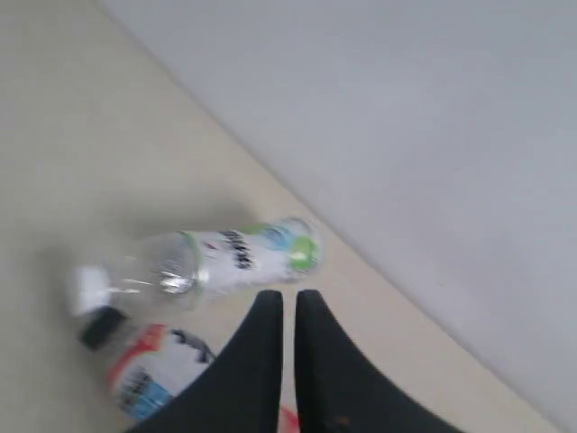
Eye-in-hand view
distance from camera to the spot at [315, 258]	441 mm
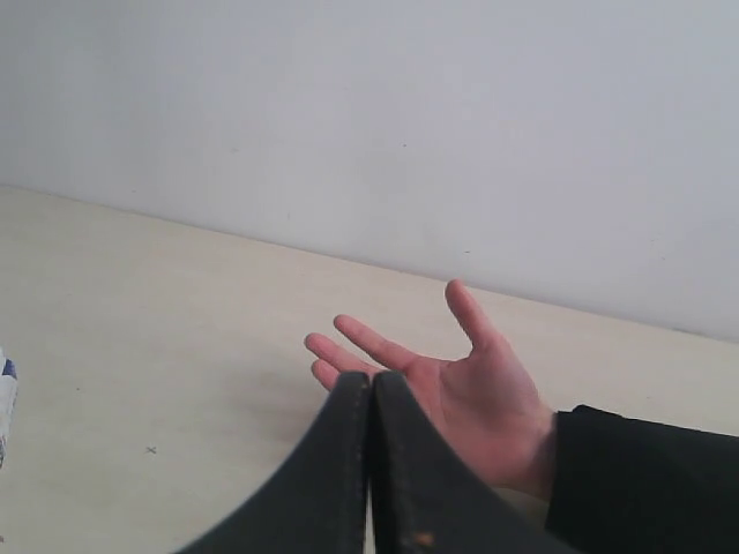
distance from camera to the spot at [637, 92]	585 mm
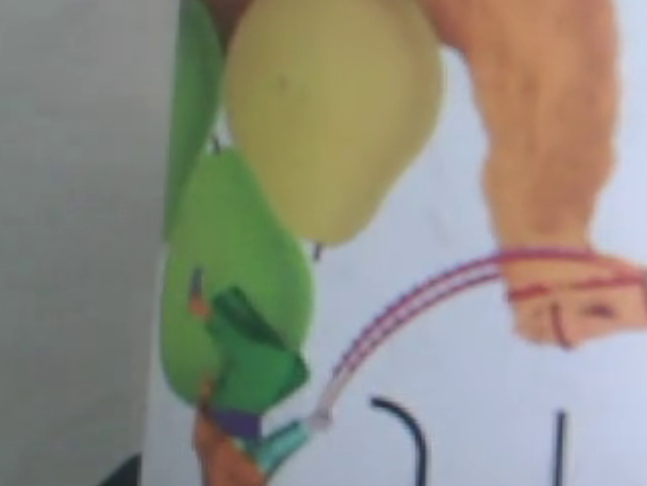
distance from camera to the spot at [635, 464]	84 mm
